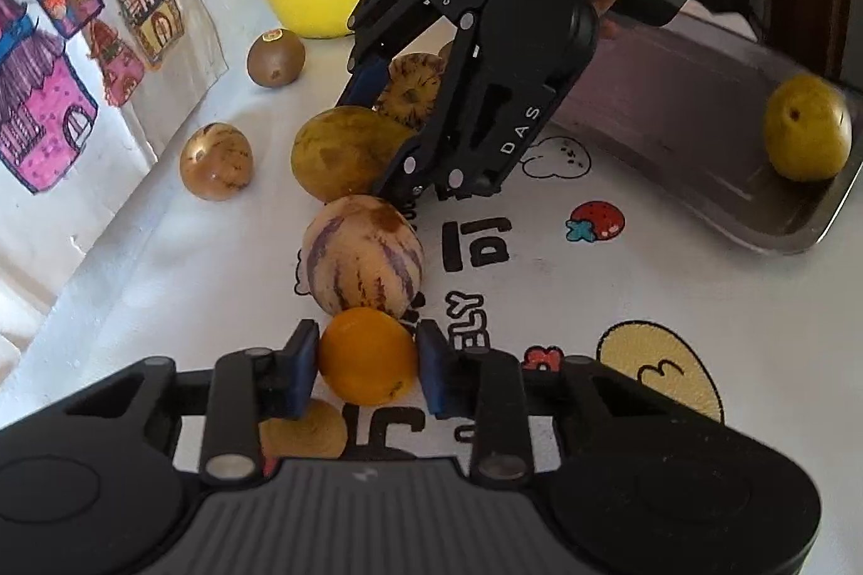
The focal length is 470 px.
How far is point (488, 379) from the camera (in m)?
0.091
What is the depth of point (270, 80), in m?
0.394
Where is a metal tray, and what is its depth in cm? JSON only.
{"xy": [673, 100], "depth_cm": 24.1}
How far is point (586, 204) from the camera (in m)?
0.202
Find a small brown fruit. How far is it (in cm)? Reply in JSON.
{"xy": [217, 162], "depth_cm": 26.6}
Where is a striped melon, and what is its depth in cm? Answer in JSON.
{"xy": [363, 255], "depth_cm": 16.3}
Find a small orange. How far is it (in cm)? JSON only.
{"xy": [367, 352], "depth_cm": 13.9}
